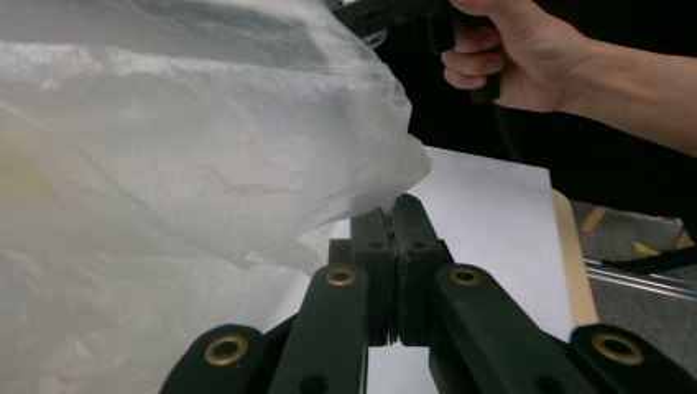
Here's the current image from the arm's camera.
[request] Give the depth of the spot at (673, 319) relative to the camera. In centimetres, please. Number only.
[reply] 102.4
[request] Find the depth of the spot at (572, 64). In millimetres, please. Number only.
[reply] 261
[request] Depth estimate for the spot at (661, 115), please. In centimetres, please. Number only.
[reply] 27.0
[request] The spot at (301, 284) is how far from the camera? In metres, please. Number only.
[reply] 0.239
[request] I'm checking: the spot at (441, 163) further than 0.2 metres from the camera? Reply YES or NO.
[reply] YES
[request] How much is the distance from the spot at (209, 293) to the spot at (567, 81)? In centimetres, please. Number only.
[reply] 29.9
